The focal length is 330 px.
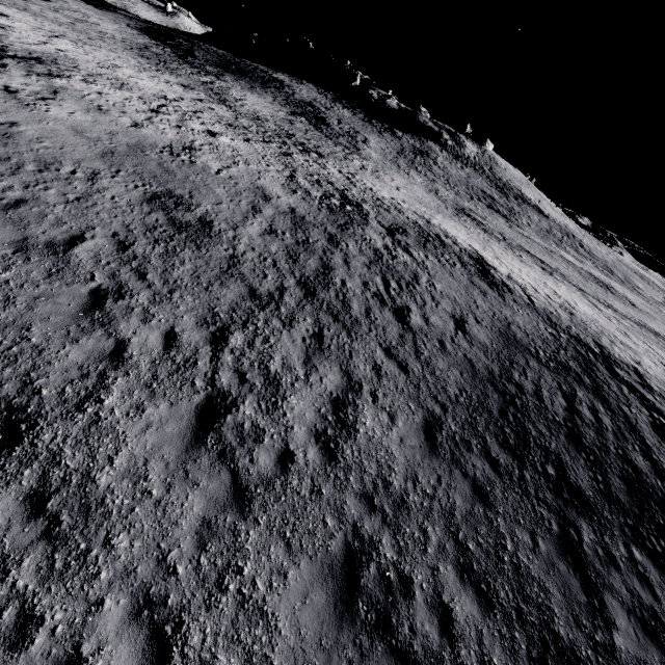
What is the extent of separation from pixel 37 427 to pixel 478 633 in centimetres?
881

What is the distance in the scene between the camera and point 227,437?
7039 mm

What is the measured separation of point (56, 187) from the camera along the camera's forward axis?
33.7 ft

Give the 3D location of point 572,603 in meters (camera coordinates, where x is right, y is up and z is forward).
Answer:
(5.12, -5.78, 7.11)

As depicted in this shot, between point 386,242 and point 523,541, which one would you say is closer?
point 523,541

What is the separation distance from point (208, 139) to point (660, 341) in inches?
1431

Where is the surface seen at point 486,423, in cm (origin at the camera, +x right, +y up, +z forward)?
(474, -279, 1021)

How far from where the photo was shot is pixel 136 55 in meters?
35.1

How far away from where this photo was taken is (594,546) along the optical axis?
8.32m

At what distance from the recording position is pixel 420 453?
856 cm

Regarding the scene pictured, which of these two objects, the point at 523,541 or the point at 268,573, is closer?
the point at 268,573

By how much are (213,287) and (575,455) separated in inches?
487

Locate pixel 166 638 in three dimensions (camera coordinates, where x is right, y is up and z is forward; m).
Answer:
(-2.37, -4.37, 4.75)

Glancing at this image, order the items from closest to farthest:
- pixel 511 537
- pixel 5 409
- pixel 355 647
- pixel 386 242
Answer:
1. pixel 355 647
2. pixel 5 409
3. pixel 511 537
4. pixel 386 242

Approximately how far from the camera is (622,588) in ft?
25.4

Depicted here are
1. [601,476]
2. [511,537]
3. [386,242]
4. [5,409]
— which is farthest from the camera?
[386,242]

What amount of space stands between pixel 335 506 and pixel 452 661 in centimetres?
311

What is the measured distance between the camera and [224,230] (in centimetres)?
1245

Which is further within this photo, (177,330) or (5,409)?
(177,330)

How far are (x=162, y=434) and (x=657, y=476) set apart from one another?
593 inches

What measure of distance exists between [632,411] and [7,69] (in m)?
30.3

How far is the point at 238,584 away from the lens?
17.9ft

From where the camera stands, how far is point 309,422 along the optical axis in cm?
803
